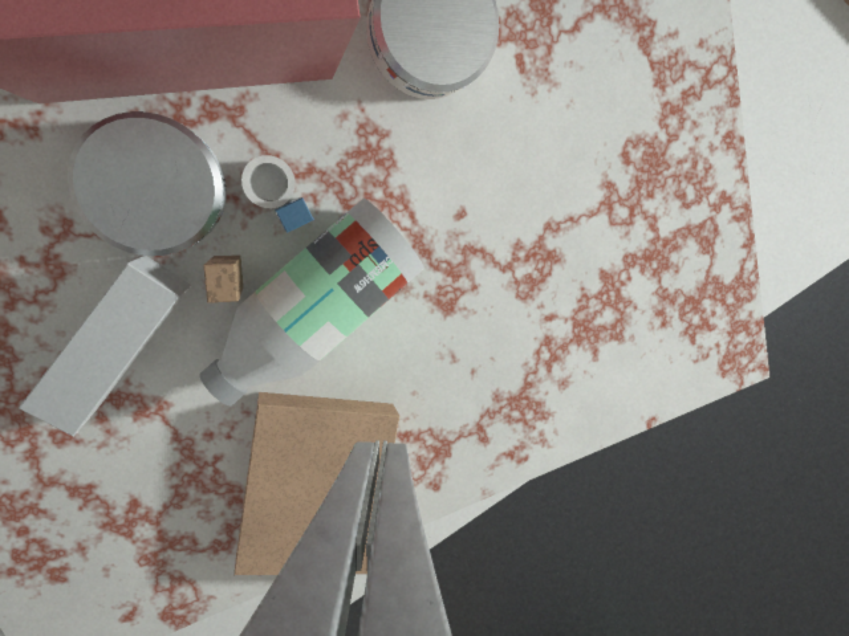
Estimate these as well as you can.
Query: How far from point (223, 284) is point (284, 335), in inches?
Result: 1.9 inches
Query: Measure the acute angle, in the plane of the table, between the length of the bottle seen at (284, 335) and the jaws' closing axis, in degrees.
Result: 41 degrees
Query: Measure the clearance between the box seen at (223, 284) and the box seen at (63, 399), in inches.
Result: 0.6 inches
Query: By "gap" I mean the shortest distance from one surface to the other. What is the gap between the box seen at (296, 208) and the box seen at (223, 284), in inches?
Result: 1.4 inches
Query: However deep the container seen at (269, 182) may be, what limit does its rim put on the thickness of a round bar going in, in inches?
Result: 1.0 inches
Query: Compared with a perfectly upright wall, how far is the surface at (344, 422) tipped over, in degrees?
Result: 90 degrees
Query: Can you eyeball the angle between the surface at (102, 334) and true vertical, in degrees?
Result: 90 degrees
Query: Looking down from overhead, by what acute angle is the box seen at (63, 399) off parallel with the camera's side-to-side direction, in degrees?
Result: 51 degrees
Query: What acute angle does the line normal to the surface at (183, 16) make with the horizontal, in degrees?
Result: 90 degrees
